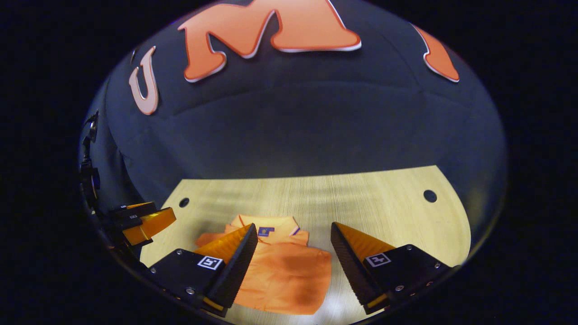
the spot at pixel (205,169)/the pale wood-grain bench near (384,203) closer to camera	The pale wood-grain bench near (384,203).
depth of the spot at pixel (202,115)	30 centimeters.
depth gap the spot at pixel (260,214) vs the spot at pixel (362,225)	9 centimeters.
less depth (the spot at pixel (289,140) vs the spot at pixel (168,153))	The spot at pixel (289,140).
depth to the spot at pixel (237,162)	42 centimeters.
